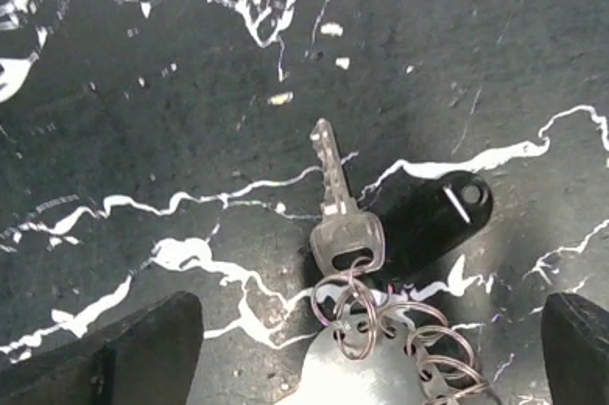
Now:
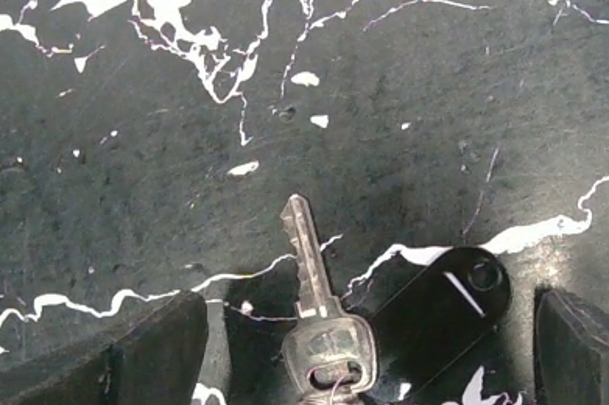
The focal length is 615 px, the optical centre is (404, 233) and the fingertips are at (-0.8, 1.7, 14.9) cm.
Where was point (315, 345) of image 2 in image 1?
[337, 236]
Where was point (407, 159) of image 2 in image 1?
[410, 95]
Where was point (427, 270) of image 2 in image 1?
[426, 184]
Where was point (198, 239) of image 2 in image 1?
[242, 153]
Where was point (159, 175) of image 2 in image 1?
[211, 101]
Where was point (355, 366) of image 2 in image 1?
[368, 252]
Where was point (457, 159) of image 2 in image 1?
[448, 96]
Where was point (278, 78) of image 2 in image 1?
[310, 28]
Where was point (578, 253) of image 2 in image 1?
[537, 170]
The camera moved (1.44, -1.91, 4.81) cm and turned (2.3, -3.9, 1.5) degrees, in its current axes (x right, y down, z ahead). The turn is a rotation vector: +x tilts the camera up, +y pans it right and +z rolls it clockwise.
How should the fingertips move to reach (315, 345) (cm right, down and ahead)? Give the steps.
Match in image 1: (337, 236)
Lens distortion: small
With the camera's turn undone = (337, 236) rotated by (-2.3, 3.9, -1.5) degrees = (379, 262)
Disparity in y = 262 − 345 = -83 px
Pixels from centre = 262 − 233 = 29 px
Depth = (focal length × move down − pixels from centre × move ahead) ÷ disparity = (615 × (-1.91) − 29 × 4.81) ÷ (-83) = (-1174.65 − 139.49) ÷ (-83) = -1314.14 ÷ (-83) = 15.8 cm
Right of the camera = (x − centre x) × depth ÷ focal length = (315 − 404) × 15.8 ÷ 615 = -2.3 cm
Down from the camera = (y − centre y) × depth ÷ focal length = (345 − 233) × 15.8 ÷ 615 = 2.9 cm
From the fingertips = (right, down, depth) − fingertips = (-2.3, 2.9, 15.8) − (-0.8, 1.7, 14.9) = (-1.5, 1.2, 0.9) cm
Is that point where the fingertips would close? maybe
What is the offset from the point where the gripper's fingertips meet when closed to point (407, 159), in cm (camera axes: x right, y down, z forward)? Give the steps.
Match in image 1: (410, 95)
Lens distortion: small
With the camera's turn undone = (410, 95) rotated by (-2.3, 3.9, -1.5) degrees = (448, 120)
Disparity in x = 448 − 407 = 41 px
Pixels from centre = 448 − 404 = 44 px
Depth = (focal length × move right − pixels from centre × move ahead) ÷ disparity = (615 × 1.44 − 44 × 4.81) ÷ 41 = (885.6 − 211.64) ÷ 41 = 673.96 ÷ 41 = 16.4 cm
Right of the camera = (x − centre x) × depth ÷ focal length = (407 − 404) × 16.4 ÷ 615 = 0.1 cm
Down from the camera = (y − centre y) × depth ÷ focal length = (159 − 233) × 16.4 ÷ 615 = -2.0 cm
From the fingertips = (right, down, depth) − fingertips = (0.1, -2.0, 16.4) − (-0.8, 1.7, 14.9) = (0.9, -3.7, 1.5) cm
Is that point where the fingertips would close? no
